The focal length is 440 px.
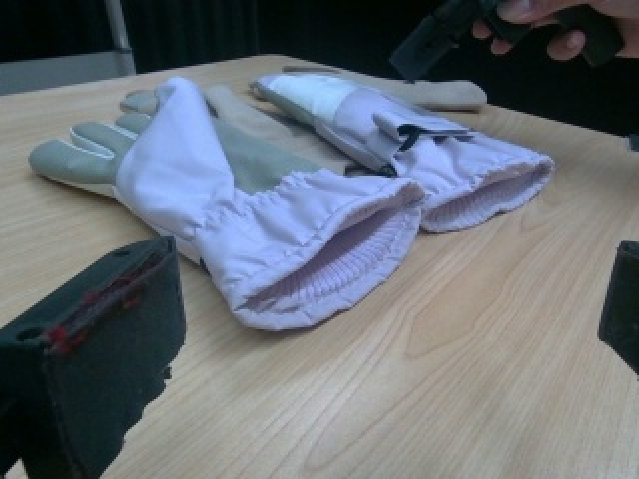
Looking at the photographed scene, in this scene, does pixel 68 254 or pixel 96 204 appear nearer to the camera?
pixel 68 254

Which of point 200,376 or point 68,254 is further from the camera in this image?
point 68,254

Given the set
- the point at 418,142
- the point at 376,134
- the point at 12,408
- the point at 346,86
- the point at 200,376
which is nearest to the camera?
the point at 12,408

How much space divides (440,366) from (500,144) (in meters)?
0.16

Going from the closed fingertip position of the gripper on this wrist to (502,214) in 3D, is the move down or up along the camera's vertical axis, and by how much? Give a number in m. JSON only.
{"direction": "up", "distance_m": 0.023}

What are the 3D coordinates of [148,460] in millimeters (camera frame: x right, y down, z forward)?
(-52, 67, 135)

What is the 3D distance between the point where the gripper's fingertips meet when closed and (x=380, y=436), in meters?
0.06

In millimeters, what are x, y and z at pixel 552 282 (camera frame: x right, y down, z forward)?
(117, 22, 209)

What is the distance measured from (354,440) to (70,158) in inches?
9.14

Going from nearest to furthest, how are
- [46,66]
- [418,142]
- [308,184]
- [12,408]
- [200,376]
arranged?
[12,408] < [200,376] < [308,184] < [418,142] < [46,66]

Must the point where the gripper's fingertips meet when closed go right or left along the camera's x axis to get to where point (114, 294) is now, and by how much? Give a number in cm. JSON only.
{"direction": "left", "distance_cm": 5.0}

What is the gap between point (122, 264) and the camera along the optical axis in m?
0.08

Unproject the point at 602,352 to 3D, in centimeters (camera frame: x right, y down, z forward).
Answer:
(11.7, 4.7, 17.0)

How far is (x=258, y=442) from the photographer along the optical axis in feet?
0.46

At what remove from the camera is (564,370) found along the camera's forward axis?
163mm

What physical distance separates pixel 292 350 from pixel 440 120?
0.595 feet

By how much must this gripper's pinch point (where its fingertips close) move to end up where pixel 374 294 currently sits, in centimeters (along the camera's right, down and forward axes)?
(0.8, 1.8, 8.8)

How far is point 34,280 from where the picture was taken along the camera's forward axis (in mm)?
206

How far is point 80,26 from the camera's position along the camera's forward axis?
139.7cm

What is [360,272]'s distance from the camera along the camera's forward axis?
197mm

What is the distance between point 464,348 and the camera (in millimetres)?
172

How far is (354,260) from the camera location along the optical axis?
0.651 feet

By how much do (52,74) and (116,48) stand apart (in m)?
0.21

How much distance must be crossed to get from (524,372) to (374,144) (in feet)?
0.53

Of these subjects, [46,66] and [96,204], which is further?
[46,66]

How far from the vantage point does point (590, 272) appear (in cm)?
21.6

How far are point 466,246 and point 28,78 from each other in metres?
1.59
